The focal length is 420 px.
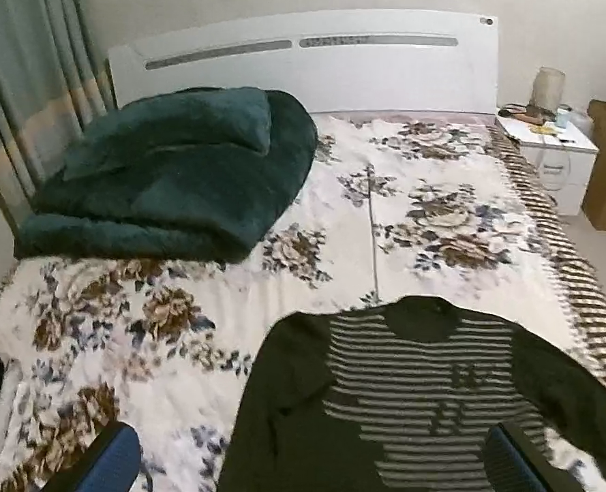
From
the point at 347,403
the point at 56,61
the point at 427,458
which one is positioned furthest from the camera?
the point at 56,61

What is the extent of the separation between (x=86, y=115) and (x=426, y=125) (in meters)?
1.448

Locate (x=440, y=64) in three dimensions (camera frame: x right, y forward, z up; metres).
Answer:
(0.578, 1.614, 0.799)

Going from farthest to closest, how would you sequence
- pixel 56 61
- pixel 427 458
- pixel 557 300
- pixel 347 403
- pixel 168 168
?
pixel 56 61, pixel 168 168, pixel 557 300, pixel 347 403, pixel 427 458

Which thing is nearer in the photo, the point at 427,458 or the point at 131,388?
the point at 427,458

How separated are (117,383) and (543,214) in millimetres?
1187

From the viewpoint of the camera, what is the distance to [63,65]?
1.425 m

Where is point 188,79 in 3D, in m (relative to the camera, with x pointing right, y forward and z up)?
(-0.510, 1.724, 0.759)

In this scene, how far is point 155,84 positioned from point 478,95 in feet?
4.735

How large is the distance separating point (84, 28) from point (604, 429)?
2233 millimetres

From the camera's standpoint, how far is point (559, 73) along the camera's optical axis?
1561mm

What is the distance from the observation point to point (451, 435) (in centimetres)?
61.6

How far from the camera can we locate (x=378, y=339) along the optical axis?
2.591ft

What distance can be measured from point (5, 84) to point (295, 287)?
4.185 feet

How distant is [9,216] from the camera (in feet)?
4.181

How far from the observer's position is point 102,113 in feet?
5.673

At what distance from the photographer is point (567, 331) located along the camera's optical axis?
74.6 cm

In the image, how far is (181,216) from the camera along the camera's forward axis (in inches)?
38.95

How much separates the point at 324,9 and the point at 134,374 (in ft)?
5.106

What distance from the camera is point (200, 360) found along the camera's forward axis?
795 millimetres

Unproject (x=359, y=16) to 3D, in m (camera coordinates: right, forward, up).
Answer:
(0.227, 1.547, 0.971)

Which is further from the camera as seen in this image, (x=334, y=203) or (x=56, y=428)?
(x=334, y=203)
